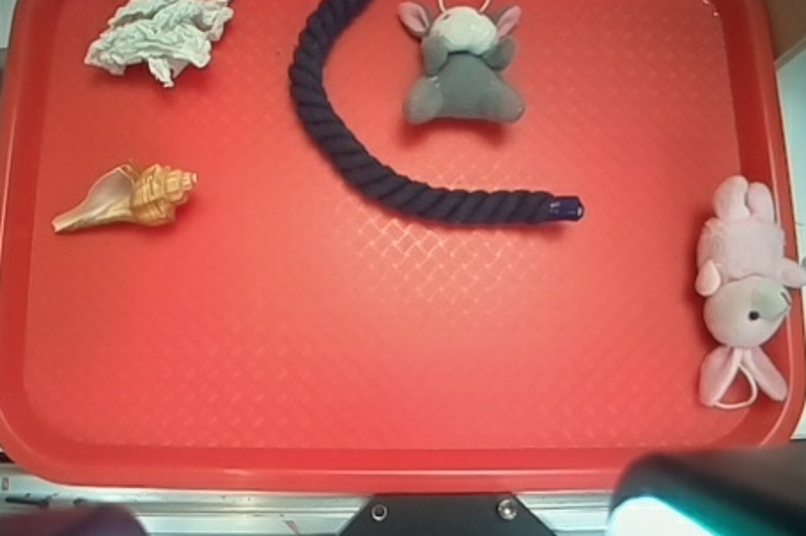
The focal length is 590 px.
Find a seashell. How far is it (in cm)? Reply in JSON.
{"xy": [128, 199], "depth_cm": 27.3}
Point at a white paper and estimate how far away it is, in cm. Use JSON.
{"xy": [160, 27], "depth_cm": 28.7}
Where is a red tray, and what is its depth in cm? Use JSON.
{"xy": [388, 404], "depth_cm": 29.0}
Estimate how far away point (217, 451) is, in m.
0.282
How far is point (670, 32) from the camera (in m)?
0.319
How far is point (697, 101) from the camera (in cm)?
31.5
